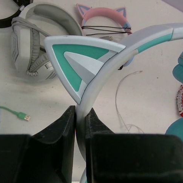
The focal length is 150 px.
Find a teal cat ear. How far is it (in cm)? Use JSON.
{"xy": [80, 63], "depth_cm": 10.6}
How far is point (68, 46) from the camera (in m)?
0.104
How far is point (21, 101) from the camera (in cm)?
38.1
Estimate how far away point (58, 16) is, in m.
0.402
